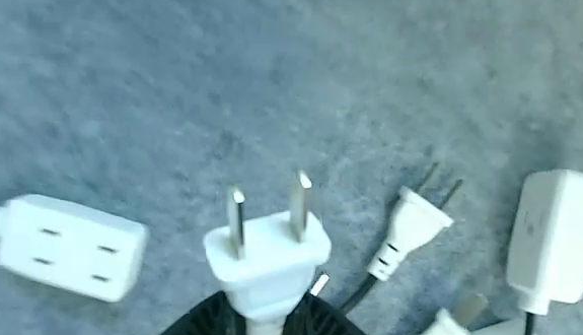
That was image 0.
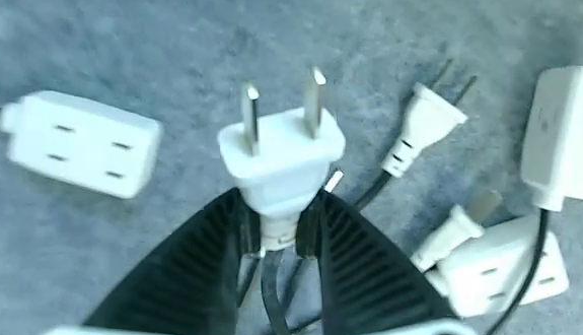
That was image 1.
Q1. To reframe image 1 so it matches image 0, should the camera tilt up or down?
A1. Up

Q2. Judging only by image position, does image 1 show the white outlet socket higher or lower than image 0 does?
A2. Higher

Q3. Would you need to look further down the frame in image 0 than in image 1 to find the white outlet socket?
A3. Yes

